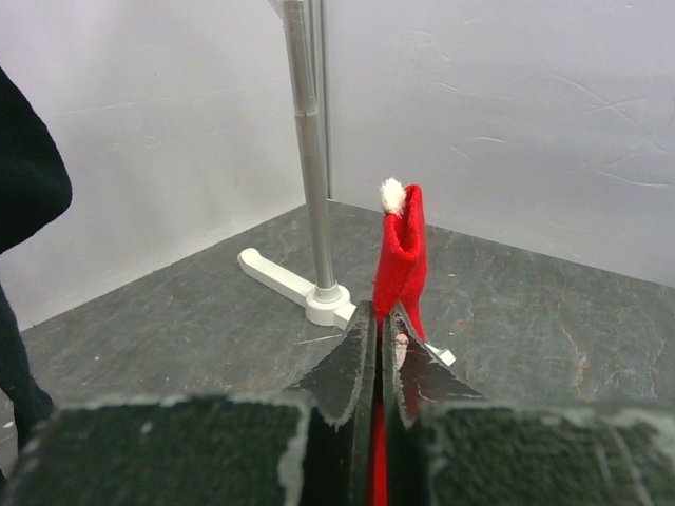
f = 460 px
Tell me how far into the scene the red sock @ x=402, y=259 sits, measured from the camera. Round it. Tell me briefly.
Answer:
Roughly 12 cm from the viewpoint.
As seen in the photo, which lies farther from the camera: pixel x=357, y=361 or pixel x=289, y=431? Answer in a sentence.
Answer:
Pixel x=357, y=361 is further away.
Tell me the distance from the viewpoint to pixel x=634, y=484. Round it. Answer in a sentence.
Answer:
That's 3 cm.
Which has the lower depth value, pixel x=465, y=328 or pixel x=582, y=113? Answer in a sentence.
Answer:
Pixel x=465, y=328 is closest.
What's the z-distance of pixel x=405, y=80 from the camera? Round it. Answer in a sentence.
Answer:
Its depth is about 80 cm.
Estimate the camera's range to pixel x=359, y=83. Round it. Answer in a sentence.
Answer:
That's 86 cm.
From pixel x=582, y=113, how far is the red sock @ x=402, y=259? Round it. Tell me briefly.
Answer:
Estimated: 66 cm.
